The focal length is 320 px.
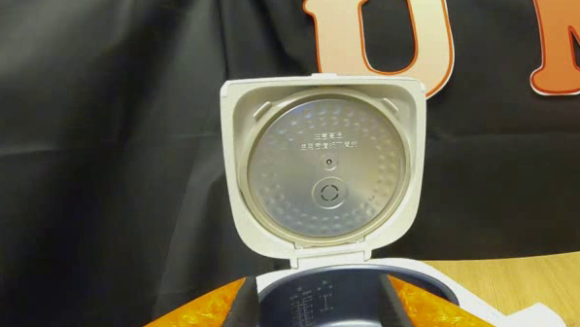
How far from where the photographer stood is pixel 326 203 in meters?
0.37

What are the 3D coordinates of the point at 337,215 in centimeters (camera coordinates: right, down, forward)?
(5.8, 7.4, 37.7)

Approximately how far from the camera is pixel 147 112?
62.8cm

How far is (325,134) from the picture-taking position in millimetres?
345

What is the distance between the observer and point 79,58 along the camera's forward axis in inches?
19.14

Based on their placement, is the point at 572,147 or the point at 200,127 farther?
the point at 200,127

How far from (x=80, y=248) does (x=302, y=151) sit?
1.598ft

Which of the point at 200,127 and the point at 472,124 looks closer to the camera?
the point at 472,124

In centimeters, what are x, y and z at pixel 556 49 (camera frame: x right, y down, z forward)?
(45.0, -21.5, 34.9)

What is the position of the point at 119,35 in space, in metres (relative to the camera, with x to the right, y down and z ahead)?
(-0.381, -0.309, 0.558)

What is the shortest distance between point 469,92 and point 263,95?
37.5 cm

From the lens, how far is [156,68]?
0.65 m

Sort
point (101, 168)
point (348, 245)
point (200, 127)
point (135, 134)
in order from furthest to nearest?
1. point (200, 127)
2. point (135, 134)
3. point (101, 168)
4. point (348, 245)

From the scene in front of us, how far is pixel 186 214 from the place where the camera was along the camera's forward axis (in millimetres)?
663

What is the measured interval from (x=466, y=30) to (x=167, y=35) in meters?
0.67

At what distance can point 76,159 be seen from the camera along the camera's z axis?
493 mm

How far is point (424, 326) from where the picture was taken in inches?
3.69

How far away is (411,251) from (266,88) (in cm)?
53.1

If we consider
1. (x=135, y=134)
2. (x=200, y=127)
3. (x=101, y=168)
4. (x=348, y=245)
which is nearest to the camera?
(x=348, y=245)

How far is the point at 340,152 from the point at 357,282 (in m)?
0.19

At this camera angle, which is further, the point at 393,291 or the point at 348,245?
the point at 348,245

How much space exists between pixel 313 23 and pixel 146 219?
0.61 metres

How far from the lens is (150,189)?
617mm
